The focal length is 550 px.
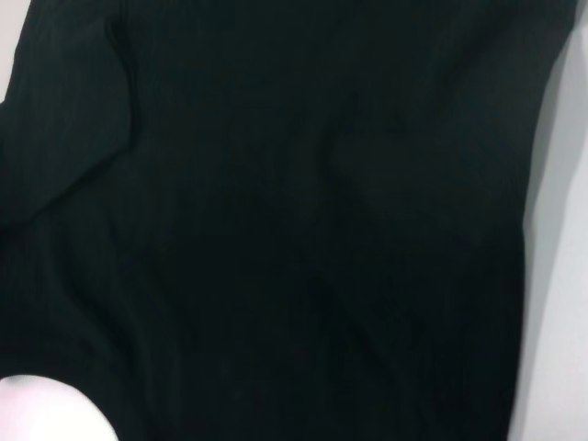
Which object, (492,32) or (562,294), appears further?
(492,32)

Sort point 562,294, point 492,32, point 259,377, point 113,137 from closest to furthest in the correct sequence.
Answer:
point 562,294 → point 492,32 → point 259,377 → point 113,137

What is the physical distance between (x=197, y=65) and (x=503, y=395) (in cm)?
26.0

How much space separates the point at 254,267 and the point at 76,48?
0.829 ft

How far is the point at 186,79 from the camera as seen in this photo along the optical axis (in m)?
0.360

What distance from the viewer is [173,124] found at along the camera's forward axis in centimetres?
36.1

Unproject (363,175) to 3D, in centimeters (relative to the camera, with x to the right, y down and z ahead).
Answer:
(3.2, -2.4, 28.0)

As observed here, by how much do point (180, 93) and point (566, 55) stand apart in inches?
8.97

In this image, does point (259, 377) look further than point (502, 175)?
Yes

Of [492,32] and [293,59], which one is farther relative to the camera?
[293,59]

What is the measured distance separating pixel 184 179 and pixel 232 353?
0.113 metres

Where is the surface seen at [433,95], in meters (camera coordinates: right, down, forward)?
(0.064, -0.061, 0.266)

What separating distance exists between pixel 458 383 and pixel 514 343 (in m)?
0.031

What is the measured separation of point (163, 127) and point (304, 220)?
12.9cm

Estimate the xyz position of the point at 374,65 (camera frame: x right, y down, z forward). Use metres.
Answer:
(0.039, -0.081, 0.289)

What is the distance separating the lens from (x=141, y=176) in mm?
370

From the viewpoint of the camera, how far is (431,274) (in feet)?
0.831

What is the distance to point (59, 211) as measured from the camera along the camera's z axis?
0.420 m

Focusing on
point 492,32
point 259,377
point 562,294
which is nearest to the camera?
point 562,294

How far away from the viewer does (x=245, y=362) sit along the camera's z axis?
305mm

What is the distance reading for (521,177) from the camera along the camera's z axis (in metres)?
0.235

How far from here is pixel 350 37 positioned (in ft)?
0.979

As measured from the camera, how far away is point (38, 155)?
439mm
